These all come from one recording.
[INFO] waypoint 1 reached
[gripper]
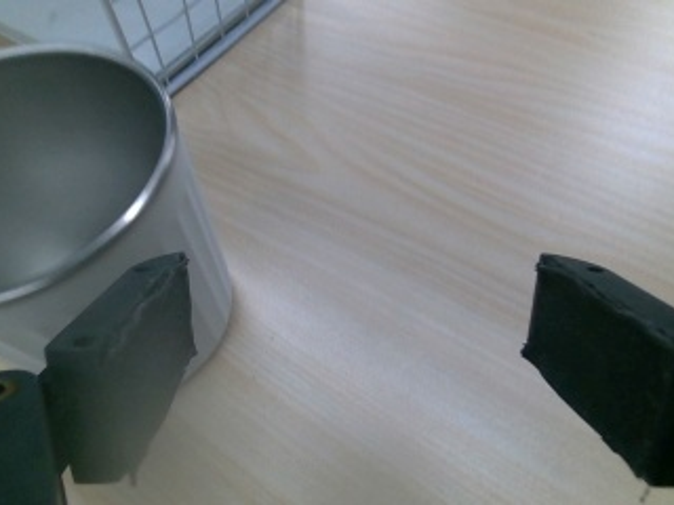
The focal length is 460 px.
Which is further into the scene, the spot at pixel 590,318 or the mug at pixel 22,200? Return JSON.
{"estimate": "mug at pixel 22,200"}
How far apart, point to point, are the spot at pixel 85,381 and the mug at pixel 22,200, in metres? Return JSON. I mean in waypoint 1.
{"estimate_m": 0.126}
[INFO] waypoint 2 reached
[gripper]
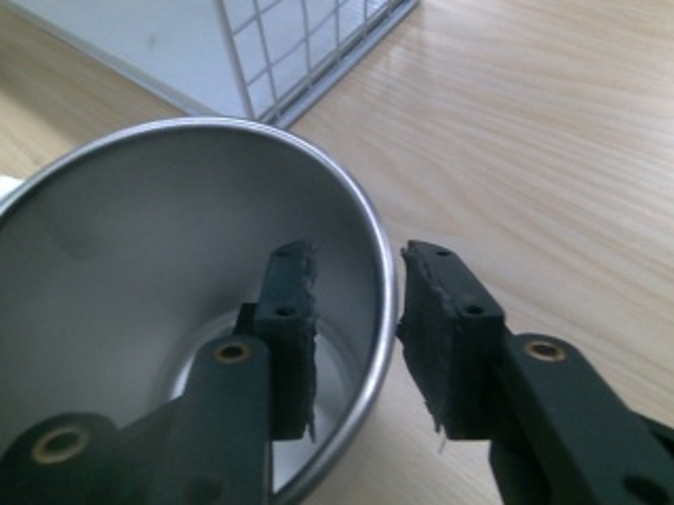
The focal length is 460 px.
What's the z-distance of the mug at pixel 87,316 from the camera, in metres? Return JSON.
{"estimate_m": 0.124}
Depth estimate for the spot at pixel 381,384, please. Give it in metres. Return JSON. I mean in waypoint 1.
{"estimate_m": 0.181}
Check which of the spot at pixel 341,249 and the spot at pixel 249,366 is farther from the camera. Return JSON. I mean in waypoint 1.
{"estimate": "spot at pixel 341,249"}
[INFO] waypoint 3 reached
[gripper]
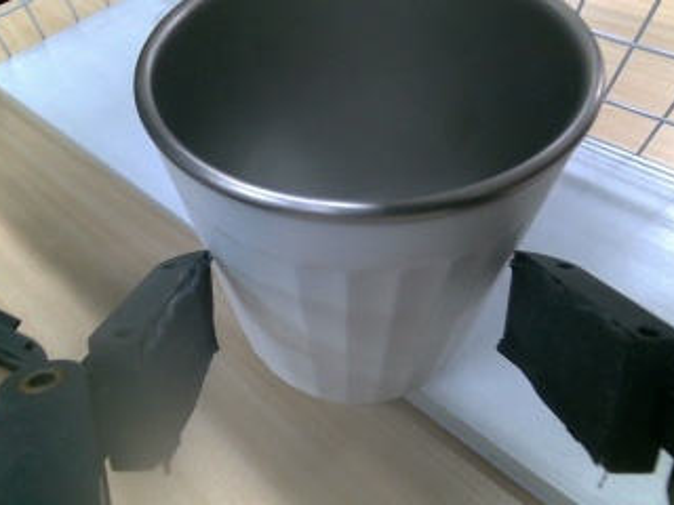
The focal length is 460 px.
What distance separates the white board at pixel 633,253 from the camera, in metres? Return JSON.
{"estimate_m": 0.189}
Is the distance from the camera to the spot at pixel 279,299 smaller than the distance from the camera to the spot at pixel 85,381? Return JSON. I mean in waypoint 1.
{"estimate": false}
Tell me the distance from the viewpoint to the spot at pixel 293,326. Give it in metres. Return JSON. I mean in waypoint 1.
{"estimate_m": 0.193}
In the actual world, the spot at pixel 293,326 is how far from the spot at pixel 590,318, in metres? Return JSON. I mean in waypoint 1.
{"estimate_m": 0.130}
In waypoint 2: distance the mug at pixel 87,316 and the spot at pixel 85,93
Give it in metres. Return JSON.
{"estimate_m": 0.197}
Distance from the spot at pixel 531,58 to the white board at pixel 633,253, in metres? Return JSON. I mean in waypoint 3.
{"estimate_m": 0.137}
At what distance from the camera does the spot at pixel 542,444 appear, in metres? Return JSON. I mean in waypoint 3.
{"estimate_m": 0.149}
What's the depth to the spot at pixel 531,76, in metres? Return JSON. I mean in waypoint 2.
{"estimate_m": 0.245}
